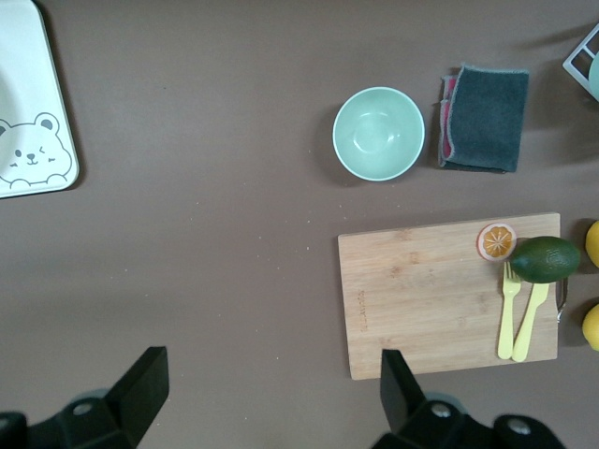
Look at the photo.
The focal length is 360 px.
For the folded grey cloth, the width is 5 inches.
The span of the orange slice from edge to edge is 2 inches.
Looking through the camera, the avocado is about 19 inches away.
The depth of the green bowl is 20 inches.
